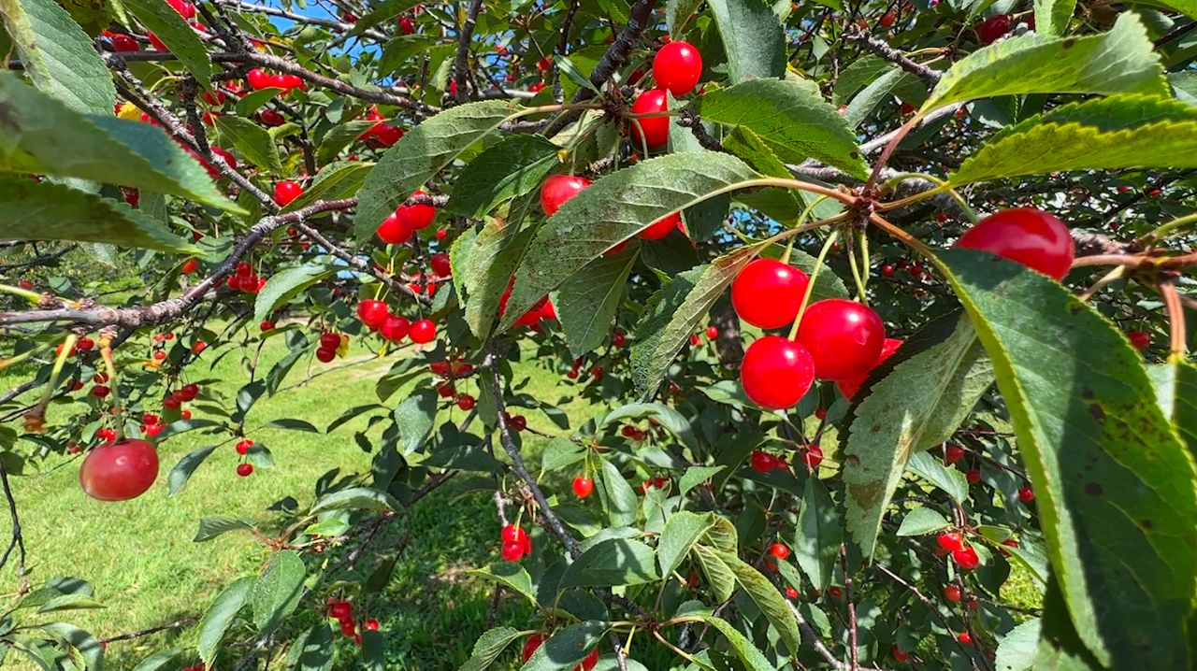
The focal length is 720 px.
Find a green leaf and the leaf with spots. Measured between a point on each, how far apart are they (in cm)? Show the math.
Green leaf: pixel (615, 216), depth ≈ 15.3 cm
Leaf with spots: pixel (909, 415), depth ≈ 13.6 cm
Gap across the image ≈ 6.8 cm
Depth gap = 15.3 − 13.6 = 1.7 cm
Straight-line distance = √(gap across the image² + depth gap²) = √(6.8² + 1.7²) = 7.0 cm
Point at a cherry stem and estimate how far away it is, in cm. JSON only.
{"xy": [813, 281], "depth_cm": 14.6}
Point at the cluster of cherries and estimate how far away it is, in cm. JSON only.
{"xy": [394, 323], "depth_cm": 39.6}
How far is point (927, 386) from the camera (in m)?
0.14
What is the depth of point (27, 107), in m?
0.09
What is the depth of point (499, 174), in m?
0.20
